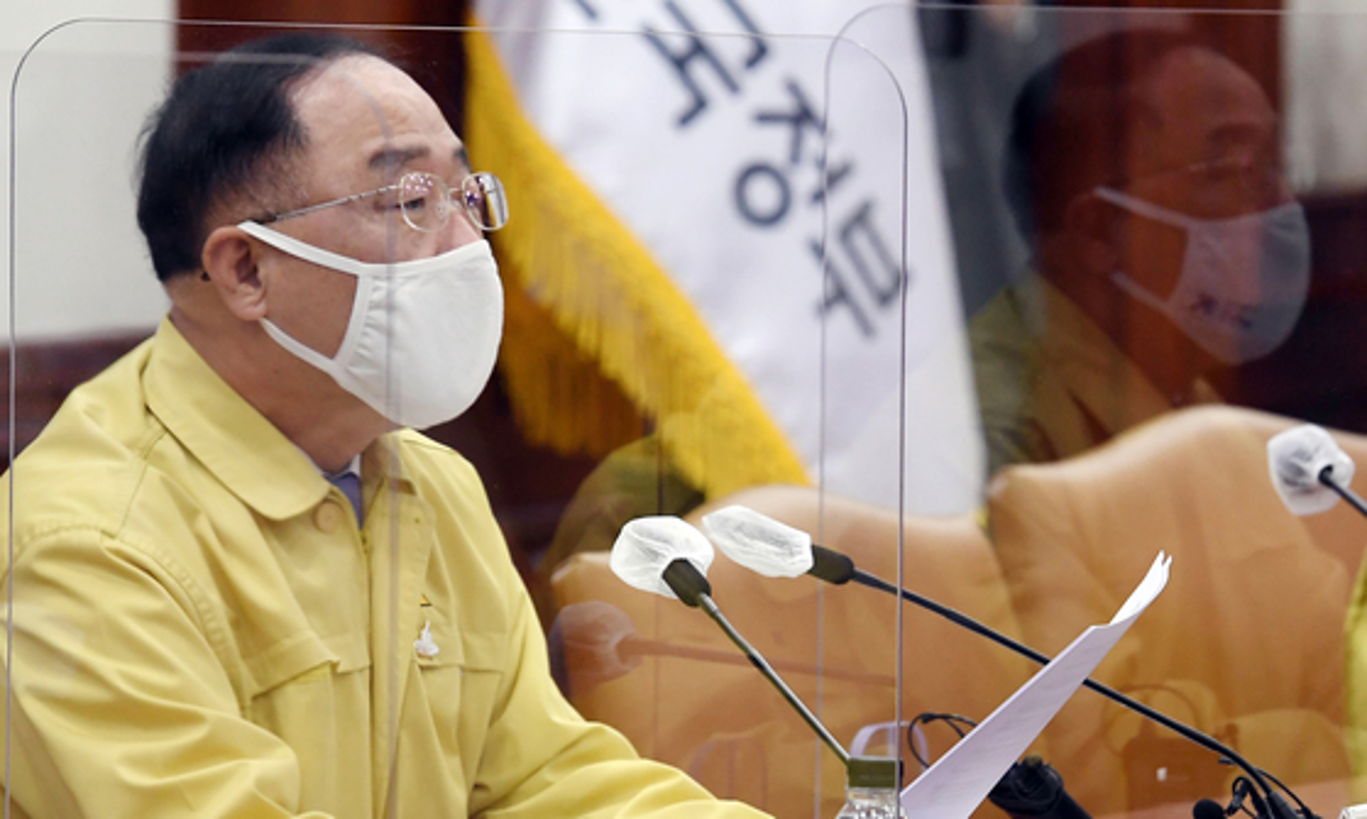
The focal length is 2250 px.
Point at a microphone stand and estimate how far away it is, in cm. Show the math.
Position in the image: (703, 600)
Endpoints: (671, 563), (849, 763)
Apparent span = √((849 − 671)² + (763 − 563)²) = 268 px
Real span ≈ 16.5 cm
Depth = focal length × real span ÷ apparent span = 2250 × 16.5 ÷ 268 = 138.5 cm
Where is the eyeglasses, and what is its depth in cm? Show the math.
Position in the image: (429, 201)
Endpoints: (260, 221), (507, 199)
Apparent span = √((507 − 260)² + (221 − 199)²) = 248 px
Real span ≈ 14.3 cm
Depth = focal length × real span ÷ apparent span = 2250 × 14.3 ÷ 248 = 129.7 cm
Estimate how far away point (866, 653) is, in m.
1.435
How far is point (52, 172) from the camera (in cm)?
126.7
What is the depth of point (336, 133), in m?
1.272
